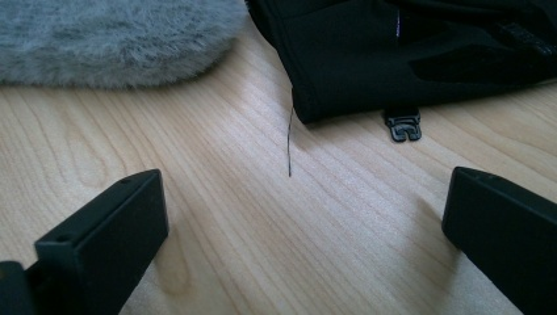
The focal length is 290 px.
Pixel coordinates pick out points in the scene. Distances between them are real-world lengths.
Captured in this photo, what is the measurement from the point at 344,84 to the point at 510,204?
0.065 meters

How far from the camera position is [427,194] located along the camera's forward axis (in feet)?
0.335

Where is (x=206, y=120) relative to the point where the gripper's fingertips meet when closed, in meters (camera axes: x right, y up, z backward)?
(-0.038, 0.022, -0.004)

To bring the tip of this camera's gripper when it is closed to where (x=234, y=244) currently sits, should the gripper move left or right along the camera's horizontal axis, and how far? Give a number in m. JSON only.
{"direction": "left", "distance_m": 0.023}

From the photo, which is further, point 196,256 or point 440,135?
point 440,135

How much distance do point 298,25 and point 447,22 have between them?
0.070 metres

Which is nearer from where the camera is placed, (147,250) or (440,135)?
(147,250)

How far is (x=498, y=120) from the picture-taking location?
0.383 feet

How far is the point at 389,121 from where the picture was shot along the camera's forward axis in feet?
0.377

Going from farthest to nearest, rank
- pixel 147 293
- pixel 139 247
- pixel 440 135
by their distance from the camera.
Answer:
pixel 440 135
pixel 147 293
pixel 139 247

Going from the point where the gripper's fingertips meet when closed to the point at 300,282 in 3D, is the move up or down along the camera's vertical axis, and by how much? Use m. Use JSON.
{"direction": "down", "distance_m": 0.033}

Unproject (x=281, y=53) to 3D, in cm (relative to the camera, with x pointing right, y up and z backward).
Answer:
(0.2, 4.3, -11.7)

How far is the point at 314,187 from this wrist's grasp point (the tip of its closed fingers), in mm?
11

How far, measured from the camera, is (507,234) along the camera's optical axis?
0.209 feet

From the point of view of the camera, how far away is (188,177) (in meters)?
0.105

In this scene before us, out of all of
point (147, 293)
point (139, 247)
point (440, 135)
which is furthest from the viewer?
point (440, 135)

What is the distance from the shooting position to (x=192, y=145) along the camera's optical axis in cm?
11.1

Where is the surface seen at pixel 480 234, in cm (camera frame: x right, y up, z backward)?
(5.1, -1.9, -7.1)

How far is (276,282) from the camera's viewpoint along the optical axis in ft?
0.292

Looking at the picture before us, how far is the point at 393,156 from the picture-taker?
10.9 cm

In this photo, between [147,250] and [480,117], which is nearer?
[147,250]

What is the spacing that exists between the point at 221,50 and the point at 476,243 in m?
0.114

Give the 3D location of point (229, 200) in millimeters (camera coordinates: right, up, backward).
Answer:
(-17, -15, -101)

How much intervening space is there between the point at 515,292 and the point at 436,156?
5.6 centimetres

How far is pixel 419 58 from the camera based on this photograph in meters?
0.121

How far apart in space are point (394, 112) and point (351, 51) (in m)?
0.031

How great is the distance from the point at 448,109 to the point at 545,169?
40 mm
